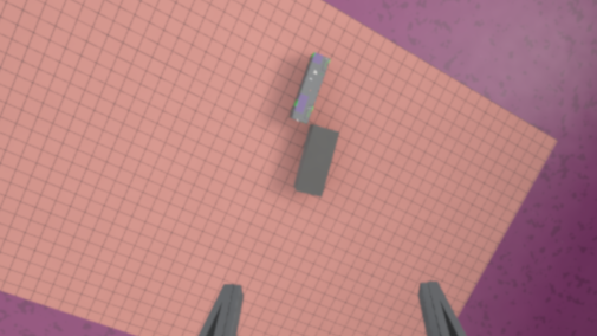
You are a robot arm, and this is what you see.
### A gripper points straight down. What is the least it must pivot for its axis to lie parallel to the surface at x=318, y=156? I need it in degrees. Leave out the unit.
90

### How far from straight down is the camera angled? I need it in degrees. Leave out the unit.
11

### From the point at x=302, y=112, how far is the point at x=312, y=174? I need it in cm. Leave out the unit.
6.3

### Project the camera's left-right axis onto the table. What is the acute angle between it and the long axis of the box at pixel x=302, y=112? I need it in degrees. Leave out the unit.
70

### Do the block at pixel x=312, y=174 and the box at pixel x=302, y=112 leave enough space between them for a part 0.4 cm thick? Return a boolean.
True

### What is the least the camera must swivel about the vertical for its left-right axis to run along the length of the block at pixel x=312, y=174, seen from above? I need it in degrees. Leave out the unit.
75

